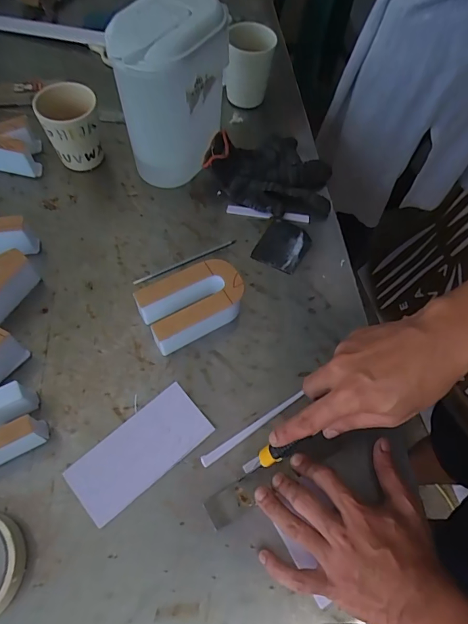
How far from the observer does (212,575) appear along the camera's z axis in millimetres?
358

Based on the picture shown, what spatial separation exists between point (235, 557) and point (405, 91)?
2.172ft

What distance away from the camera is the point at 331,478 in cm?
35.7

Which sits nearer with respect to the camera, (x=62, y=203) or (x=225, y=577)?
(x=225, y=577)

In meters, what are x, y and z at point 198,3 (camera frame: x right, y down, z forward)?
(-0.038, -0.333, 0.442)

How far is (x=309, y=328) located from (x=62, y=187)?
1.255 feet

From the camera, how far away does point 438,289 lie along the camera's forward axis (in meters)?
1.176

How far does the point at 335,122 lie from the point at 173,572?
2.306 ft

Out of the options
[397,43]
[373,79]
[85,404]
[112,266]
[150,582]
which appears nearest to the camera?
[150,582]

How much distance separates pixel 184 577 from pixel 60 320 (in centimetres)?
29.0

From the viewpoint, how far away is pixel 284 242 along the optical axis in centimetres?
52.3

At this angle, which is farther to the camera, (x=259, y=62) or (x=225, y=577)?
(x=259, y=62)

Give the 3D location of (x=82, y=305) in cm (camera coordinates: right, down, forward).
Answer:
(-17.5, -0.7, 47.3)

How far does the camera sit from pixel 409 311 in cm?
126.0

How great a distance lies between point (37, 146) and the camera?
22.93 inches

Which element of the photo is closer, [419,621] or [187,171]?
[419,621]

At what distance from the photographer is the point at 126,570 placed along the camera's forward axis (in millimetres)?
356

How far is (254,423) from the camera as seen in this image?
41.8 centimetres

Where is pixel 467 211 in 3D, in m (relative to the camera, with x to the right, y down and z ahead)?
(0.615, -0.264, 1.077)

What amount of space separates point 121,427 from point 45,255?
24.1 centimetres

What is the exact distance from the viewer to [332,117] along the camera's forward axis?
715 millimetres

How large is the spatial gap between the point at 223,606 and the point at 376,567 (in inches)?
5.25

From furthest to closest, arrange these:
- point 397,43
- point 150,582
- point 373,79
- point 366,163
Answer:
point 366,163 → point 373,79 → point 397,43 → point 150,582
